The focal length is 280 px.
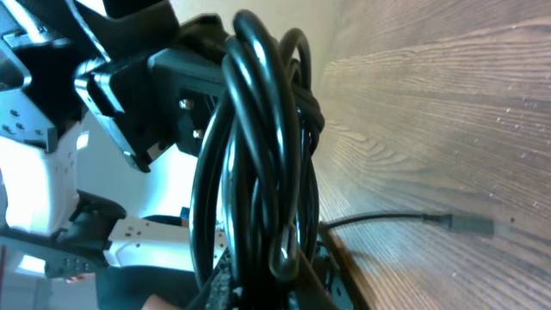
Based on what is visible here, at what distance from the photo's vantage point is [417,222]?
12.92 inches

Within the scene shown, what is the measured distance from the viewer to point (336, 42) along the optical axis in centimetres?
86.1

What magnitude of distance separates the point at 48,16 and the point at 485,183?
36.3cm

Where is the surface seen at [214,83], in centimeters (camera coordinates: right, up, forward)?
(-2.8, 3.4, 13.4)

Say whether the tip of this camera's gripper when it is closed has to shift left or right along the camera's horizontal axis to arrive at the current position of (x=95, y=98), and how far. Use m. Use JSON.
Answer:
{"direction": "left", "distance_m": 0.090}

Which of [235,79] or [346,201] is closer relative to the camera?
[235,79]

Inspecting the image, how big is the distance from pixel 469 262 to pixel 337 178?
0.335m

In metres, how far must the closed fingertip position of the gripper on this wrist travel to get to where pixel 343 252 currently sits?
0.418

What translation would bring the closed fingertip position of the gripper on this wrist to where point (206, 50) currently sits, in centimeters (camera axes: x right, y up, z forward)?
(-3.6, 9.1, 5.7)

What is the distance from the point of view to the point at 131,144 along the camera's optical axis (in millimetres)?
155

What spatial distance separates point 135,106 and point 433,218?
1.024ft

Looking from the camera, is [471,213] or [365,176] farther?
[365,176]

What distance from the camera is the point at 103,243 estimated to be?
37.7cm

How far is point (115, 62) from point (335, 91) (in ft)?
2.151

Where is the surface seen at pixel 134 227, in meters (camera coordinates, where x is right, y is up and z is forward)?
(-0.198, -0.107, 0.399)

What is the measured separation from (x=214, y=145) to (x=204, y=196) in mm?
18

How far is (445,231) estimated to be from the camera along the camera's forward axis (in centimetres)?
28.8

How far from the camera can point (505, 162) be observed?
0.806 feet

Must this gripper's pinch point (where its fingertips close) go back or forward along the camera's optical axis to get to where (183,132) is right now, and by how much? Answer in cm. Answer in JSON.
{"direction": "forward", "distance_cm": 6.9}

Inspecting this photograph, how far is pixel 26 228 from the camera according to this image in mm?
346

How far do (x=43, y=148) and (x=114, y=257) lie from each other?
20.1 centimetres

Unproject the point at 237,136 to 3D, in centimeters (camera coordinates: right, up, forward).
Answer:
(-0.9, 0.4, 7.3)

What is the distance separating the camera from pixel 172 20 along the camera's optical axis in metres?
0.157

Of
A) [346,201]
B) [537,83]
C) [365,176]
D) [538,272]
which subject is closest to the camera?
[538,272]

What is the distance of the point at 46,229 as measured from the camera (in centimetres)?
34.6

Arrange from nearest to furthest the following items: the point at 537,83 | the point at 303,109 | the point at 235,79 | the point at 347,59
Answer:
1. the point at 235,79
2. the point at 303,109
3. the point at 537,83
4. the point at 347,59

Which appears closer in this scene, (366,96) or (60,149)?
(60,149)
